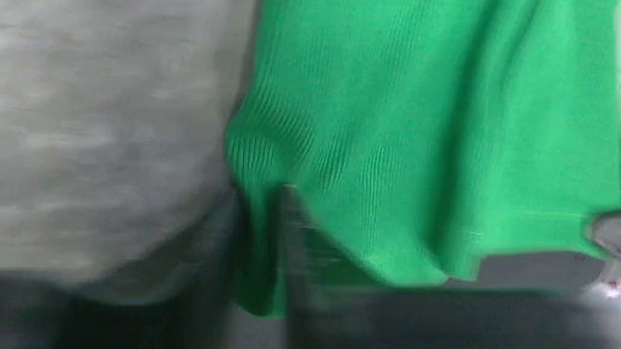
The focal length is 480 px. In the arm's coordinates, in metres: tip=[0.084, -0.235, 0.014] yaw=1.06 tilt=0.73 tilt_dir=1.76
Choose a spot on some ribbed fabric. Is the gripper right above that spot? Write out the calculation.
Ribbed fabric: pixel (432, 98)
Going straight down, the gripper lands at: (258, 195)
Gap right in the picture ≈ 0.073 m
Gap up in the picture ≈ 0.019 m
Picture right, in the arm's axes = (cos(yaw), sin(yaw)) = (cos(1.06), sin(1.06)) = (0.489, 0.872)
Picture up, in the arm's axes = (-sin(yaw), cos(yaw)) = (-0.872, 0.489)
Move = gap right · picture right + gap up · picture up = 0.073 · (0.489, 0.872) + 0.019 · (-0.872, 0.489) = (0.019, 0.073) m
Goal = tip + move = (0.084, -0.235) + (0.019, 0.073) = (0.103, -0.162) m
Distance to move = √(0.019² + 0.073²) = 0.075 m
Lined up (within 0.02 m)? 0.075 ≥ 0.02, so no
